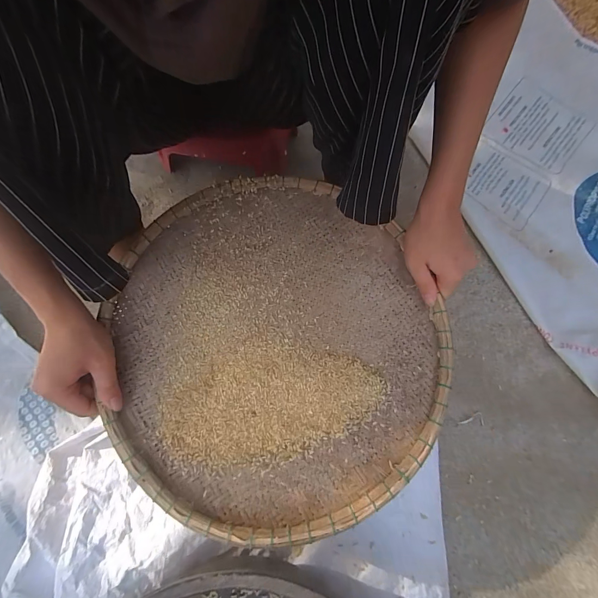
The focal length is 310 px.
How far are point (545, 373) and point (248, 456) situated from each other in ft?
1.602

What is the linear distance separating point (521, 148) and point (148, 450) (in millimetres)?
859

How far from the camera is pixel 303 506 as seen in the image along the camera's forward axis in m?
0.318

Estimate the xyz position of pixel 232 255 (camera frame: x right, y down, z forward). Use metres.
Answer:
(-0.083, -0.054, 0.382)

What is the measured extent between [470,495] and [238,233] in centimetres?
49.0

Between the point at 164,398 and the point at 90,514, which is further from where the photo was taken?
the point at 90,514

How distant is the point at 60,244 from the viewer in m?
0.201

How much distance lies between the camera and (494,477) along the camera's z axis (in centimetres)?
45.1

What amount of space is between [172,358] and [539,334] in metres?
0.573

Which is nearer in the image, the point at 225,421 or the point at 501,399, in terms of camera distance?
the point at 225,421

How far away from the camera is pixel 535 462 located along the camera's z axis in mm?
461

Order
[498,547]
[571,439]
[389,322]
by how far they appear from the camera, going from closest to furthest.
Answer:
1. [389,322]
2. [498,547]
3. [571,439]

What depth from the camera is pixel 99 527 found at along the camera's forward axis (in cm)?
38.2

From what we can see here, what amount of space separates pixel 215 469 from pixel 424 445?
0.727ft

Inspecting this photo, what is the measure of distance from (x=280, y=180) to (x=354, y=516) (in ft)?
1.242

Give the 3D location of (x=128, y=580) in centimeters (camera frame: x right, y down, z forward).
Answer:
(-20.5, 33.9, 36.0)

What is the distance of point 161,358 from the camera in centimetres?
34.8

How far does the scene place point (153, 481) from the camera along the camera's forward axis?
0.300 metres

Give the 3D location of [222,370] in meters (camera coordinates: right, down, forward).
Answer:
(-0.089, 0.082, 0.350)

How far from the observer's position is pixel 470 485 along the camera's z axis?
1.465ft

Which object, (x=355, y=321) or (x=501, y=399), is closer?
(x=355, y=321)

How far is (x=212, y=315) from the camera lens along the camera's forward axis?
366 millimetres

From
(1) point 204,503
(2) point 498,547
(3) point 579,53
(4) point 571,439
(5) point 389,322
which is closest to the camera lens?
(1) point 204,503
